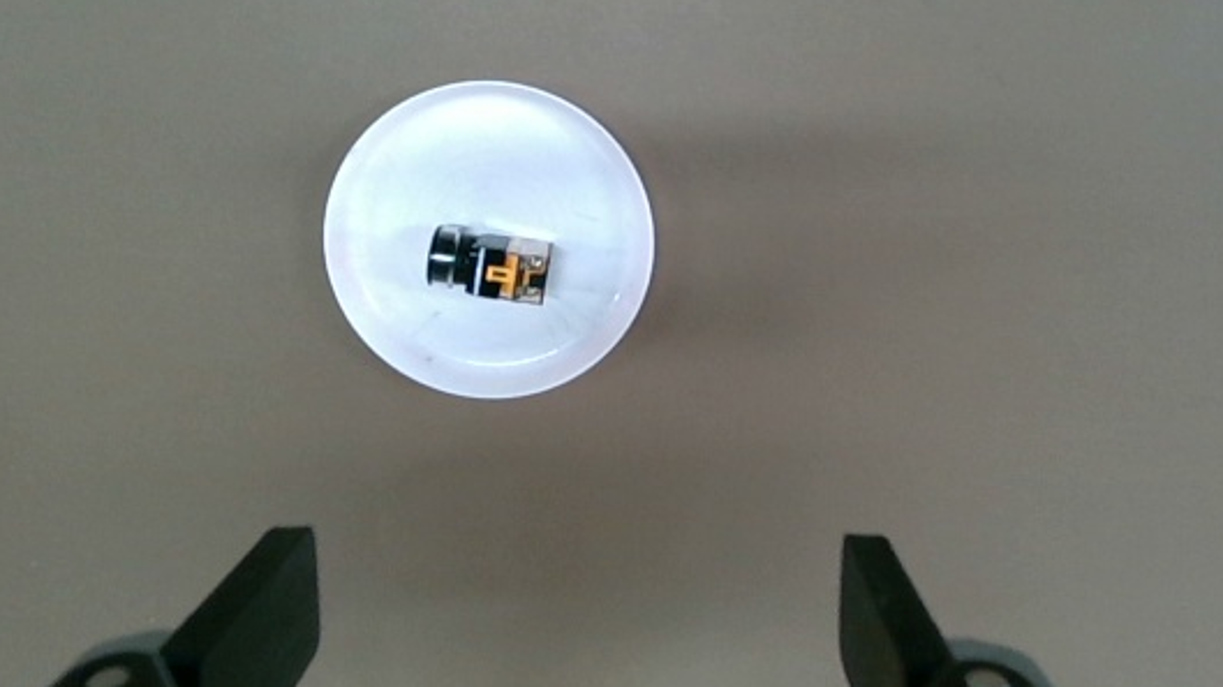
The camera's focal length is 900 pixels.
<question>How wide must the gripper open to fit around the small white plate? Use centimetres. Return JSON.</question>
<answer>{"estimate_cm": 18.6}</answer>
